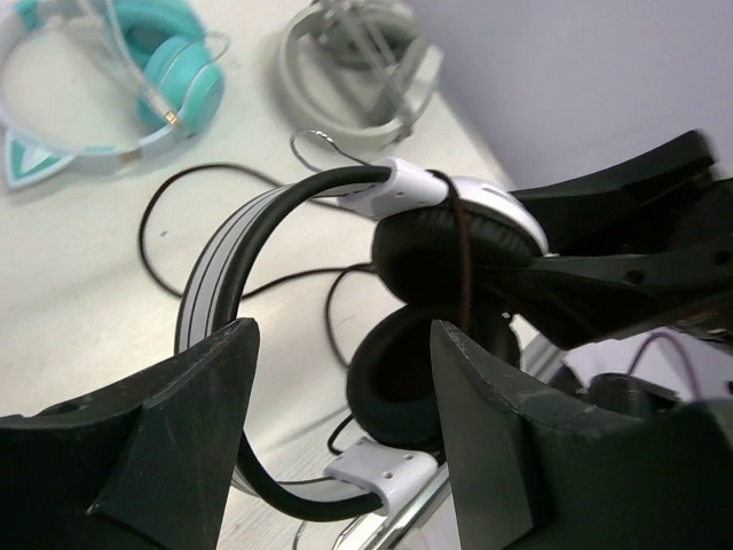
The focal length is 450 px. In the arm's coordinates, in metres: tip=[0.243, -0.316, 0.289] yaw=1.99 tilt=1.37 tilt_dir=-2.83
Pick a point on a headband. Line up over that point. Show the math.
Headband: pixel (34, 157)
Going straight down, the gripper lands at: (197, 430)
Gap right in the image ≈ -0.162 m
Gap up in the image ≈ 0.190 m
Image right, in the arm's axes = (cos(yaw), sin(yaw)) = (cos(1.99), sin(1.99)) = (-0.407, 0.913)
Image up, in the arm's axes = (-sin(yaw), cos(yaw)) = (-0.913, -0.407)
Move = gap right × image right + gap up × image up = -0.162 × (-0.407, 0.913) + 0.190 × (-0.913, -0.407) = (-0.108, -0.225) m
Target = tip + move = (0.243, -0.316) + (-0.108, -0.225) = (0.135, -0.541) m
Distance to move = √((-0.108)² + (-0.225)²) = 0.250 m
Lined up before moving (within 0.02 m)? 0.250 ≥ 0.02, so no
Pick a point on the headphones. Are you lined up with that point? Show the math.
Headphones: pixel (164, 34)
Going straight down, the gripper lands at: (197, 430)
Gap right in the image ≈ -0.097 m
Gap up in the image ≈ 0.329 m
Image right, in the arm's axes = (cos(yaw), sin(yaw)) = (cos(1.99), sin(1.99)) = (-0.407, 0.913)
Image up, in the arm's axes = (-sin(yaw), cos(yaw)) = (-0.913, -0.407)
Move = gap right × image right + gap up × image up = -0.097 × (-0.407, 0.913) + 0.329 × (-0.913, -0.407) = (-0.261, -0.222) m
Target = tip + move = (0.243, -0.316) + (-0.261, -0.222) = (-0.018, -0.538) m
Distance to move = √((-0.261)² + (-0.222)²) = 0.343 m
Lined up (within 0.02 m)? 0.343 ≥ 0.02, so no
